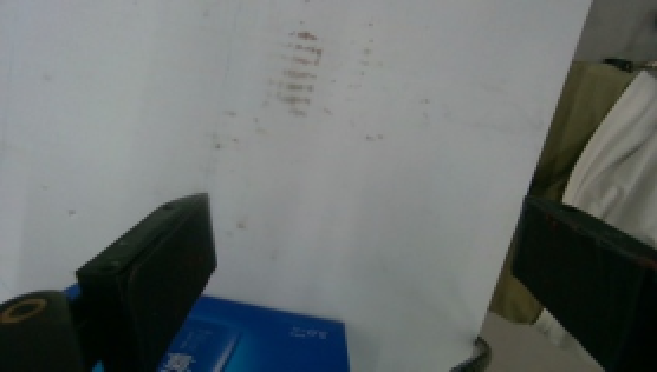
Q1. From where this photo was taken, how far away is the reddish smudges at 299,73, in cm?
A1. 29.9

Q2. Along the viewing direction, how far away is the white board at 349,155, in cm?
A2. 31.1

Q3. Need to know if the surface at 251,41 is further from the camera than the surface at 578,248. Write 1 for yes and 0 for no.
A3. 1

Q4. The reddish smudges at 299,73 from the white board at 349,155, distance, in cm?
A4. 8.6

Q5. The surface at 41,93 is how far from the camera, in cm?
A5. 29.3

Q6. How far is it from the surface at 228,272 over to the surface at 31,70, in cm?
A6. 24.6

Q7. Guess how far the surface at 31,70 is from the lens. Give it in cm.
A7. 29.1

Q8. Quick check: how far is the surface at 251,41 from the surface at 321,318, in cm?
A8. 26.7

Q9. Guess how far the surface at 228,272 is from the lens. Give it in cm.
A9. 32.0

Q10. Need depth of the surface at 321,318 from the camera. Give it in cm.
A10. 33.1

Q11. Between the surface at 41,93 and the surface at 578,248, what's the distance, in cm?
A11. 39.0

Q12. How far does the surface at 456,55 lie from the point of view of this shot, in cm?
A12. 30.4

